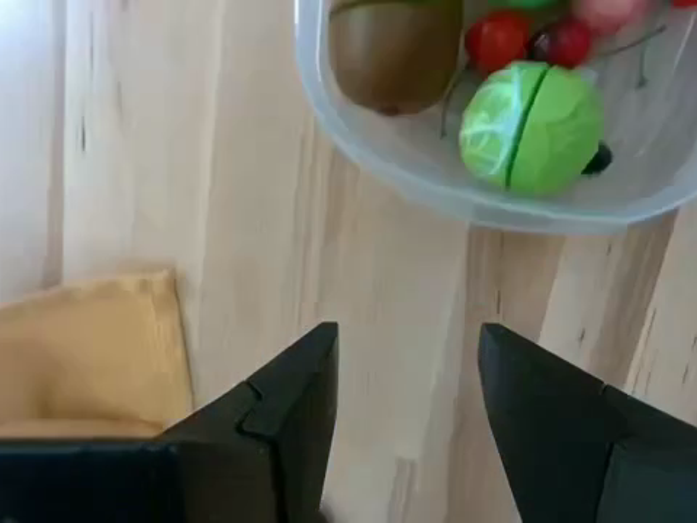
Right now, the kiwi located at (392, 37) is 11.8 cm from the gripper tips.
